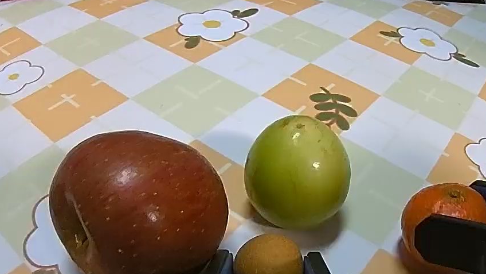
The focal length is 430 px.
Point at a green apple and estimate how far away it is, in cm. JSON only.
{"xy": [297, 163], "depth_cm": 16.7}
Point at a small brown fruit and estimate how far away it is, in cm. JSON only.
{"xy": [269, 262], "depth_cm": 14.5}
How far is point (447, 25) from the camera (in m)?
0.372
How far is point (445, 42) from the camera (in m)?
0.343
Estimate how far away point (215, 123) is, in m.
0.238
